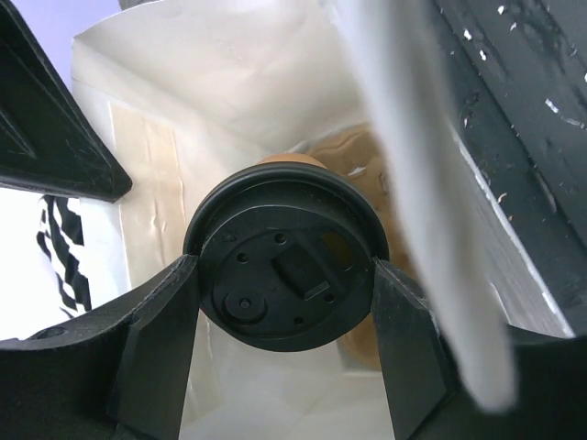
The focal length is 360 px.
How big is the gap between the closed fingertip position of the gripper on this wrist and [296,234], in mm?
20

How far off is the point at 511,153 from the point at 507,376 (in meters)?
0.31

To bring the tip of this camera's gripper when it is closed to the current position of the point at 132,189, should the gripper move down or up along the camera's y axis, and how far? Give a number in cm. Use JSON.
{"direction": "up", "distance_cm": 3.4}

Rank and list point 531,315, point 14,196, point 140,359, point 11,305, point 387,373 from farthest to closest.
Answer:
point 14,196 > point 11,305 > point 531,315 > point 387,373 > point 140,359

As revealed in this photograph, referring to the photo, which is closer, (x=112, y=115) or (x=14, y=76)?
(x=14, y=76)

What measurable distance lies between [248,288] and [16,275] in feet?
2.34

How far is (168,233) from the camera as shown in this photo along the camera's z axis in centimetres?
18.0

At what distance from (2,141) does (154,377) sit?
0.10 meters

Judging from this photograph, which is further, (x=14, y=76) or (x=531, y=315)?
(x=531, y=315)

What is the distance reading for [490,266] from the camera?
0.33m

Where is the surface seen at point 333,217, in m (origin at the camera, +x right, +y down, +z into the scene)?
(0.014, -0.002, 0.131)

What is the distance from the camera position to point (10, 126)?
125 mm

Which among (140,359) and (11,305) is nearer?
(140,359)

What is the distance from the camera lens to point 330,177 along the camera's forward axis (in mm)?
138

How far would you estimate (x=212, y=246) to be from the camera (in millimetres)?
136

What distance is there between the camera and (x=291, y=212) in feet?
0.42

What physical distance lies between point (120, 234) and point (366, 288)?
110 millimetres

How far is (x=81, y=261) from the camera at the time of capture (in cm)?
51.1

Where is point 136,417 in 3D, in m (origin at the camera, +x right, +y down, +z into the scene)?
(-0.037, 0.046, 0.084)

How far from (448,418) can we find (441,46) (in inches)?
13.43

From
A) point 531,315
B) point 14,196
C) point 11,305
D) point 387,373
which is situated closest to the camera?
point 387,373

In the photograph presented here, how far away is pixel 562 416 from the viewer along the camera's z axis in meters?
0.05

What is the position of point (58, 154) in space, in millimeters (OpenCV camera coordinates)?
(-91, -26, 138)

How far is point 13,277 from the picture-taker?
25.64 inches

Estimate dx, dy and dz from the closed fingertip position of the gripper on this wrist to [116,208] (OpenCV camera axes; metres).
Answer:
(-0.077, -0.024, 0.013)

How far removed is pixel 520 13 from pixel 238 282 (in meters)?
0.31

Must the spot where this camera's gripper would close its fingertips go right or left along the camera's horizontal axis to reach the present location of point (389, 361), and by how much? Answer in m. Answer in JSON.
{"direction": "right", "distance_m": 0.035}
